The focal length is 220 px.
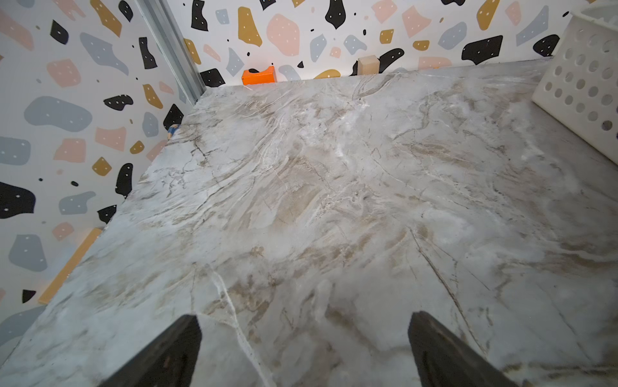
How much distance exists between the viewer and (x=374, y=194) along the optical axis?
0.218 meters

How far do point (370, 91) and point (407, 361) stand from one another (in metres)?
0.325

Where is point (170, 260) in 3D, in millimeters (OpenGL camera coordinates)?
(-127, -52, -202)

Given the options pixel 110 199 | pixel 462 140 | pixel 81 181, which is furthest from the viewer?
pixel 110 199

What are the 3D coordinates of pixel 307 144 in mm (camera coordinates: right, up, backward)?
(2, 67, -279)

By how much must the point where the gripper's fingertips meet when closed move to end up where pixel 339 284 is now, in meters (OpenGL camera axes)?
(0.027, -0.012, -0.076)

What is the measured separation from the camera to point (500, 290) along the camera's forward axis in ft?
0.510

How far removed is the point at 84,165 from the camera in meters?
0.280

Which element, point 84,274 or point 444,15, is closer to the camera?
point 84,274

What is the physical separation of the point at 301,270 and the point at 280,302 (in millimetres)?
28

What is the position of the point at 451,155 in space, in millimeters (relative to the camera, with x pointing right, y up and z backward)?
(160, 46, -237)

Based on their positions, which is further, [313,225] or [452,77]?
[452,77]

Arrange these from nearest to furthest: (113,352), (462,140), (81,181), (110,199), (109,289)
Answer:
(113,352), (109,289), (462,140), (81,181), (110,199)

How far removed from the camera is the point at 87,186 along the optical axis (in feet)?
0.926

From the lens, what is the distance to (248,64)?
1.325 ft

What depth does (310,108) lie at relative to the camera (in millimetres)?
331

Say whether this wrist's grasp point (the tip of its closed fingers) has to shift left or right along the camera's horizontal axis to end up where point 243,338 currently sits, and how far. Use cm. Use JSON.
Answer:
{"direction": "left", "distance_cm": 4.5}

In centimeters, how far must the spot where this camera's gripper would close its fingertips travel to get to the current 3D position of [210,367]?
10.2

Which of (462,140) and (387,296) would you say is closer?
(387,296)

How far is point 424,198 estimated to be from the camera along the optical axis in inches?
8.21

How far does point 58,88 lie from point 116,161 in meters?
0.095

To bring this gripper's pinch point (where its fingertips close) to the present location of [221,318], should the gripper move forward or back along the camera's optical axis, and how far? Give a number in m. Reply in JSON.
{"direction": "forward", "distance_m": 0.071}

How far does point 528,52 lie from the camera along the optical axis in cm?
35.8

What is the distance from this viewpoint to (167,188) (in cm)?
26.3

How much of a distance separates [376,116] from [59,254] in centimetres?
42.0

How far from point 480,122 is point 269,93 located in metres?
0.311

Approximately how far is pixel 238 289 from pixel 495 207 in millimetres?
236
